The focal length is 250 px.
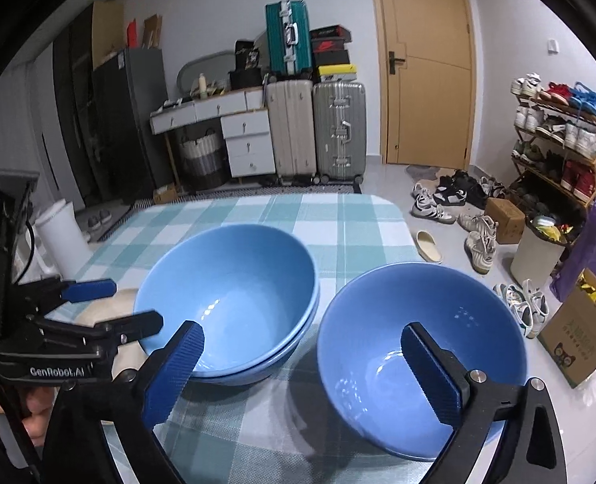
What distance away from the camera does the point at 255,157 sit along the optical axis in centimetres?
189.1

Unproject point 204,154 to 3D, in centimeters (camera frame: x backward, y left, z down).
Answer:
(-189.8, 79.8, -75.8)

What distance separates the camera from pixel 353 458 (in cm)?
15.9

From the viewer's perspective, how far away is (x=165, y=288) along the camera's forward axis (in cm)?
25.3

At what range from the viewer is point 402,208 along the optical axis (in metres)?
1.522

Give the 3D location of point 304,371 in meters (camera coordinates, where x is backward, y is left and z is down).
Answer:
(-0.245, -0.007, 0.144)

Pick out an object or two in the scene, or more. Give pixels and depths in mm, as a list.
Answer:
- checked table (354,228): 465 mm
- single blue bowl (371,353): 226 mm

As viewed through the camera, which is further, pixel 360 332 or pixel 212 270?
pixel 212 270

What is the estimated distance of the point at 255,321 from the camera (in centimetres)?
27.3

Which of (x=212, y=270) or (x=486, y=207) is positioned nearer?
(x=212, y=270)

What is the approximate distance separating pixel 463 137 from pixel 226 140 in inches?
91.70

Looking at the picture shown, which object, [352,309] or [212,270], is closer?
[352,309]

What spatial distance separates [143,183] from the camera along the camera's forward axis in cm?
198.8

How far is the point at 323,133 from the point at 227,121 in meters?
0.763

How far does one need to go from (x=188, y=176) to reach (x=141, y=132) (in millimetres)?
662

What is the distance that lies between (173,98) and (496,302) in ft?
9.261

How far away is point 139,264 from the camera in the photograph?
0.423 meters

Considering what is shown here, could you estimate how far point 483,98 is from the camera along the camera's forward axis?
1645 mm
